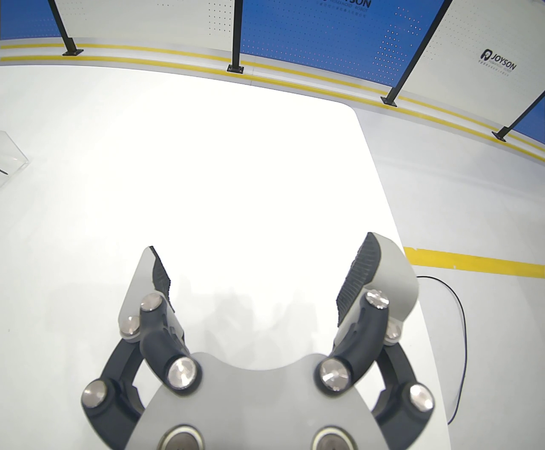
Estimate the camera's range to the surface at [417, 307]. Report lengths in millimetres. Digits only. 196
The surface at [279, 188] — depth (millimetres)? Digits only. 262
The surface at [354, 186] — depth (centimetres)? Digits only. 28.3
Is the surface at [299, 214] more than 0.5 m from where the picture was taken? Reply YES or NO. NO
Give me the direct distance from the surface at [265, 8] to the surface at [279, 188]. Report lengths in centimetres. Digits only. 182.7
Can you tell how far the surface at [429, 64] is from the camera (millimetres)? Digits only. 1707
